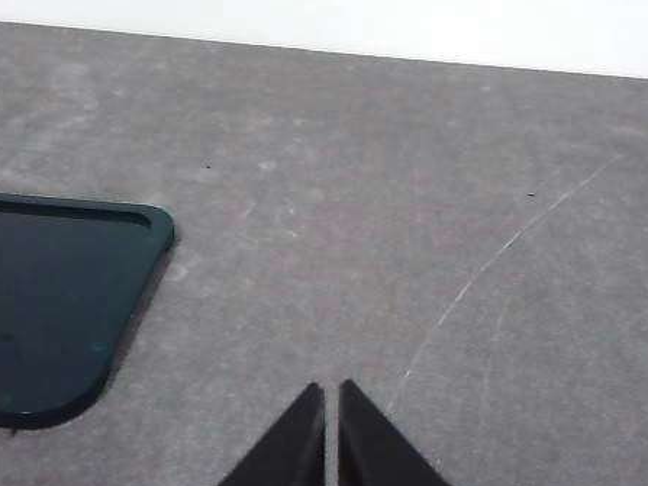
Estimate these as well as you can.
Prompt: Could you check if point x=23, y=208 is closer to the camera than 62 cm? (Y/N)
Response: Y

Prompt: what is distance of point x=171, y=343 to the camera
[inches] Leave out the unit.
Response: 11.8

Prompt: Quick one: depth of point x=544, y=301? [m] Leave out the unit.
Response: 0.349

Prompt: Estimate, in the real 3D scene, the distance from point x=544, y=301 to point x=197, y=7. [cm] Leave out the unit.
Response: 48.3

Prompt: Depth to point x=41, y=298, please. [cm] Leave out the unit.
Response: 31.5

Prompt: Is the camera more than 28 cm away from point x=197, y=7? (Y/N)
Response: Y

